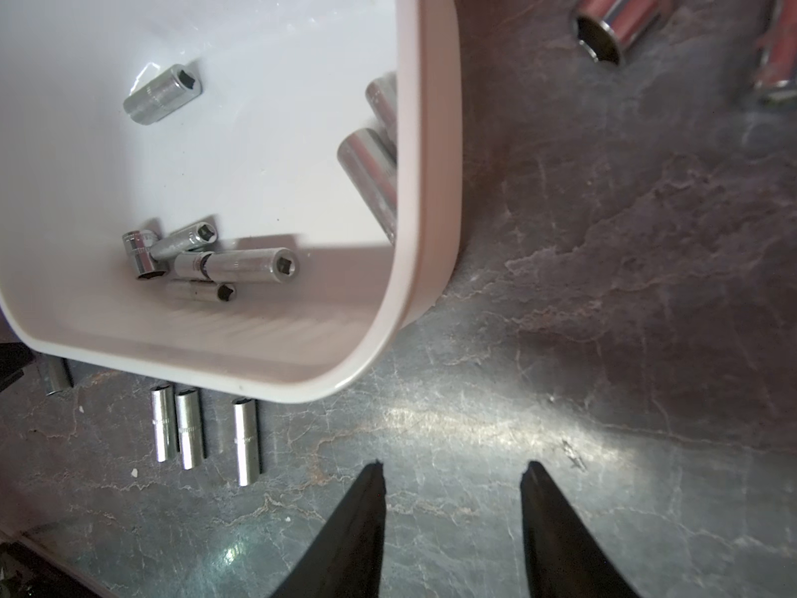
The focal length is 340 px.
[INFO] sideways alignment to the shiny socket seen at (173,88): left by 15.7 cm
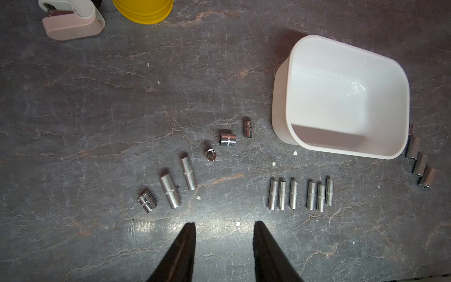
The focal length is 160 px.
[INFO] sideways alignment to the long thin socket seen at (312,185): right by 16.6 cm
